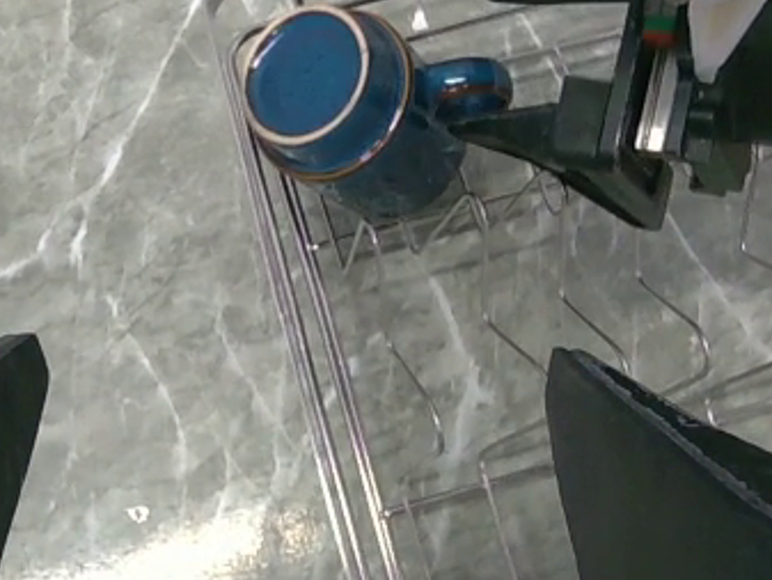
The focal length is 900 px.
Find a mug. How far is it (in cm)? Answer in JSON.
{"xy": [349, 111], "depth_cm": 29.3}
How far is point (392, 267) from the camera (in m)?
0.391
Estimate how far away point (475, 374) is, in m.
0.375
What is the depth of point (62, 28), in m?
0.433
